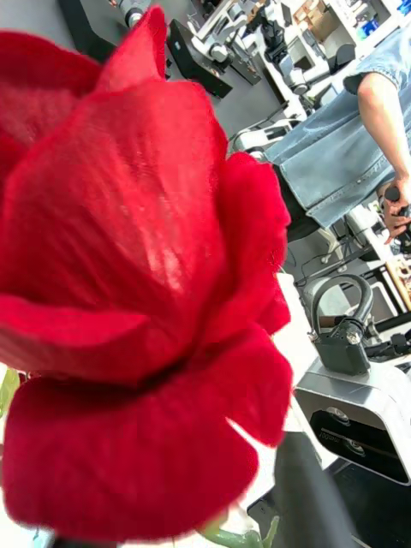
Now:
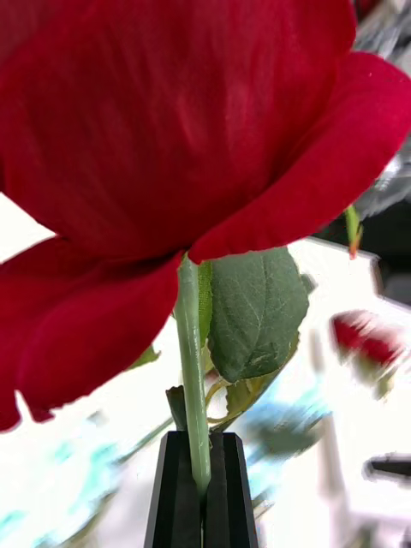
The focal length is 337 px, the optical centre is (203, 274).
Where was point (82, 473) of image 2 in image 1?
out of view
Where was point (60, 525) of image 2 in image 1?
out of view
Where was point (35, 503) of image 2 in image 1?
out of view
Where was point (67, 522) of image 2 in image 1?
out of view
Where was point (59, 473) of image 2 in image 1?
out of view
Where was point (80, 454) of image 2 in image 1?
out of view
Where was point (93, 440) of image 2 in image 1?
out of view
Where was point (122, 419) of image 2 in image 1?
out of view
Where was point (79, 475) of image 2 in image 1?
out of view
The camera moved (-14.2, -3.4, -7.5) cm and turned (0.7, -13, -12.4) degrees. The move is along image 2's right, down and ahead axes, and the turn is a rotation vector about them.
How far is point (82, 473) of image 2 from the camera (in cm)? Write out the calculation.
In image 1: out of view, so can't triangulate
Depth ~ 35.1 cm
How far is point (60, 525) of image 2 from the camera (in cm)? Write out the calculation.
In image 1: out of view, so can't triangulate
Depth ~ 32.5 cm
